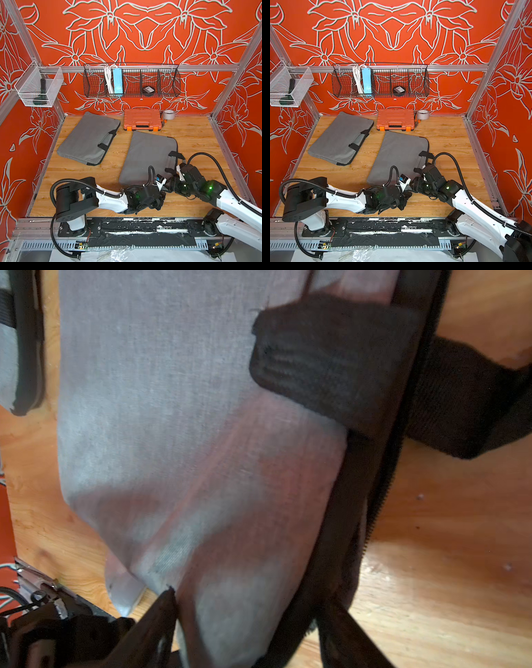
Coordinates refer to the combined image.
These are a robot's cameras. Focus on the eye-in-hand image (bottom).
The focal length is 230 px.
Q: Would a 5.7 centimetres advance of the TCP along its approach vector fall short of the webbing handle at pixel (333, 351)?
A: No.
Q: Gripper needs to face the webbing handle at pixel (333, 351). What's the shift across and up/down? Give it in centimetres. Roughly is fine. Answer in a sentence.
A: Getting the TCP in line with the webbing handle at pixel (333, 351) takes 3 centimetres to the right and 9 centimetres up.
